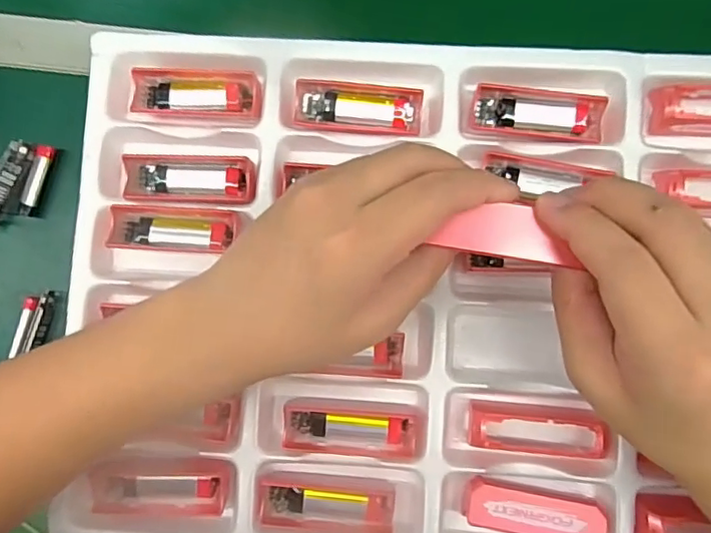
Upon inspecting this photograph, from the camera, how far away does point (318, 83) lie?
13.87 inches

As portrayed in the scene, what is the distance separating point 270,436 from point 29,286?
0.242 metres

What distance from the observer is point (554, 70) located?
35.8 centimetres

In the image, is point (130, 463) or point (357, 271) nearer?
point (357, 271)

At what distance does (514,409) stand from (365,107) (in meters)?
0.207

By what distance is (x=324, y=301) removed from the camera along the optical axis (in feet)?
0.747

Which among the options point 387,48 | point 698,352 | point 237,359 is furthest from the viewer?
point 387,48

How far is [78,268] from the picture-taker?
35.0 cm

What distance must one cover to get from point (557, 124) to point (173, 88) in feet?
0.795

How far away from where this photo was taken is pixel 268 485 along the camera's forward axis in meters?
0.341

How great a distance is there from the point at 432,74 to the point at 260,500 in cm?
28.2

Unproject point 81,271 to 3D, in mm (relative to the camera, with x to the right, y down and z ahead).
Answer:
(-169, 3, 351)

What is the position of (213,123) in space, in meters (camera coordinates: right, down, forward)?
(-0.090, -0.090, 0.359)

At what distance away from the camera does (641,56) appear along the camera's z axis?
0.350 meters

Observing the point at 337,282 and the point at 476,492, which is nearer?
the point at 337,282

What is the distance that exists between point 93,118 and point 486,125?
0.817 feet

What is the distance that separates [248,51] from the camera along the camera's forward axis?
356mm

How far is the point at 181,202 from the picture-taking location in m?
0.352

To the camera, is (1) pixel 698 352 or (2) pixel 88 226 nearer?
(1) pixel 698 352

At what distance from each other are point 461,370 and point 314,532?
13.2 centimetres

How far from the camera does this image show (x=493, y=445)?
1.088ft

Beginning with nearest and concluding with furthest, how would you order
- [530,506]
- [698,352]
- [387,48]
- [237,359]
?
[698,352] → [237,359] → [530,506] → [387,48]

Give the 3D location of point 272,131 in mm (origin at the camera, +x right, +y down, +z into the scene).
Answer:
(-51, -84, 353)
